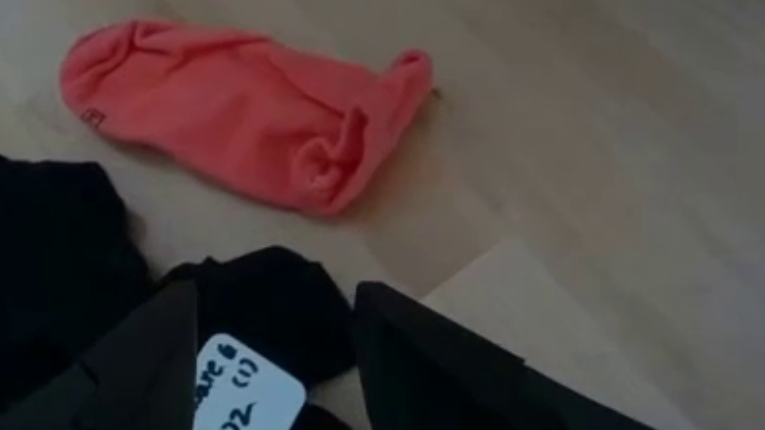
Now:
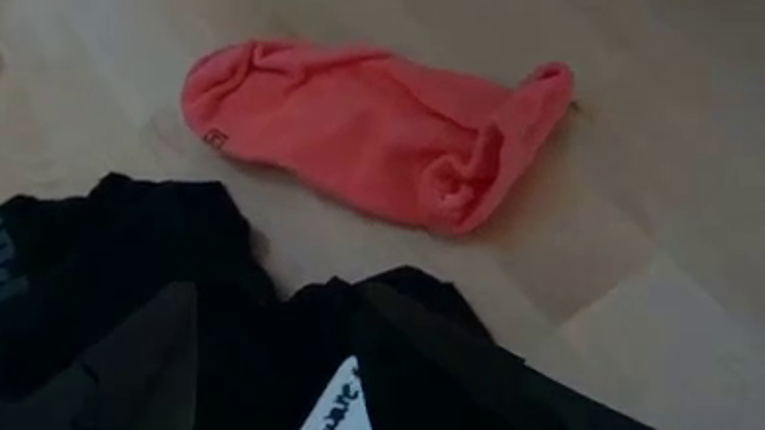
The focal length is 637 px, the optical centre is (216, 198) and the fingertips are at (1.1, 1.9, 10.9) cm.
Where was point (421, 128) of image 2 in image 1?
[295, 111]
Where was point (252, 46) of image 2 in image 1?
[134, 26]
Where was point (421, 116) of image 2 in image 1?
[295, 100]
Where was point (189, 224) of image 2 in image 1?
[66, 205]
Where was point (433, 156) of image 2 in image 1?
[305, 138]
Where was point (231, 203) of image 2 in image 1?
[108, 183]
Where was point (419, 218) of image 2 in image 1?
[291, 200]
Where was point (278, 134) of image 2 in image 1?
[156, 115]
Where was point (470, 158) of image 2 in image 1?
[338, 141]
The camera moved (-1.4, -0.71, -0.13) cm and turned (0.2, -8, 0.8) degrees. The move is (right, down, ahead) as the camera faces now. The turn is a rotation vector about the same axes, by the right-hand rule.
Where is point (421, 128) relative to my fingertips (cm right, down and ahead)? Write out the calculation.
Same point in image 1: (295, 111)
Lens distortion: small
Without the rotation = (295, 111) rotated by (-0.2, 8, -0.8) degrees = (386, 109)
Parallax in x = 386 - 421 = -35 px
Pixels from centre = 386 - 216 = 170 px
Depth = (focal length · move right - pixels from centre · move ahead) / parallax = (637 · (-1.4) - 170 · (-0.13)) / (-35) = (-891.8 - (-22.1)) / (-35) = -869.7 / (-35) = 24.8 cm
Right of the camera = (x - centre x) · depth / focal length = (421 - 216) · 24.8 / 637 = 8.0 cm
Down from the camera = (y - centre y) · depth / focal length = (128 - 198) · 24.8 / 637 = -2.7 cm
From the fingertips = (right, down, depth) - fingertips = (8.0, -2.7, 24.8) - (1.1, 1.9, 10.9) = (6.9, -4.6, 13.9) cm
Between the fingers? no
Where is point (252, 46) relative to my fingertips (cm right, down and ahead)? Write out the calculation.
Same point in image 1: (134, 26)
Lens distortion: small
Without the rotation = (134, 26) rotated by (-0.2, 8, -0.8) degrees = (221, 30)
Parallax in x = 221 - 252 = -31 px
Pixels from centre = 221 - 216 = 5 px
Depth = (focal length · move right - pixels from centre · move ahead) / parallax = (637 · (-1.4) - 5 · (-0.13)) / (-31) = (-891.8 - (-0.65)) / (-31) = -891.15 / (-31) = 28.7 cm
Right of the camera = (x - centre x) · depth / focal length = (252 - 216) · 28.7 / 637 = 1.6 cm
Down from the camera = (y - centre y) · depth / focal length = (46 - 198) · 28.7 / 637 = -6.8 cm
From the fingertips = (right, down, depth) - fingertips = (1.6, -6.8, 28.7) - (1.1, 1.9, 10.9) = (0.5, -8.7, 17.8) cm
Between the fingers? no
